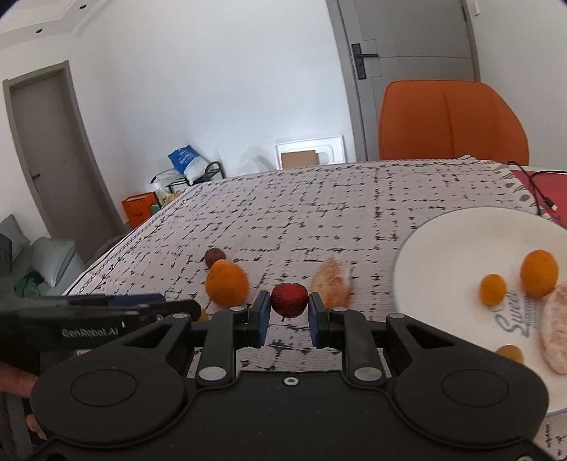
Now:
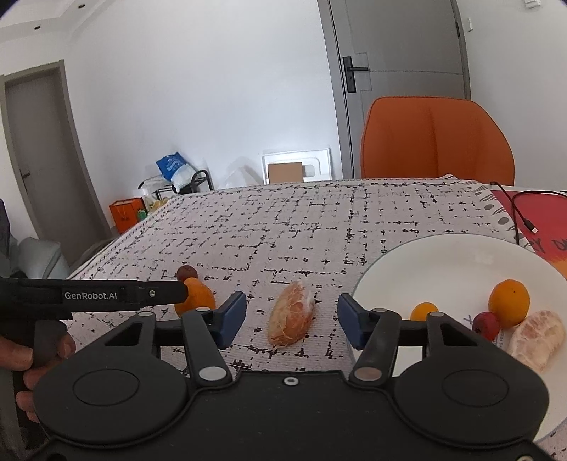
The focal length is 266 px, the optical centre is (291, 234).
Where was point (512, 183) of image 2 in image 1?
[527, 164]
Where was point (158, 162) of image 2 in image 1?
[170, 156]
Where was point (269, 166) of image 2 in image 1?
[283, 155]
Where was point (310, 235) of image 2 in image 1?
[339, 214]
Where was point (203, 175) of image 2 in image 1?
[216, 166]
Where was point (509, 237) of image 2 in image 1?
[532, 212]
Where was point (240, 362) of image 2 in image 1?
[279, 342]
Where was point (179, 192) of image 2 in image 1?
[193, 184]
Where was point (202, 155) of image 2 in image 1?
[214, 146]
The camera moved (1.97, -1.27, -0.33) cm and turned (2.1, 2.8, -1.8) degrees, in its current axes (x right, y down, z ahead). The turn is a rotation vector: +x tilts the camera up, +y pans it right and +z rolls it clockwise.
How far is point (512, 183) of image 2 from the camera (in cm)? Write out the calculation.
Match in image 1: (527, 164)
Lens distortion: too large to triangulate
Depth by eye ≈ 54.0 cm
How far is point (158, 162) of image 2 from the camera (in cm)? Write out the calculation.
Match in image 1: (170, 156)
Lens distortion: too large to triangulate
Depth by eye ≈ 171.9 cm
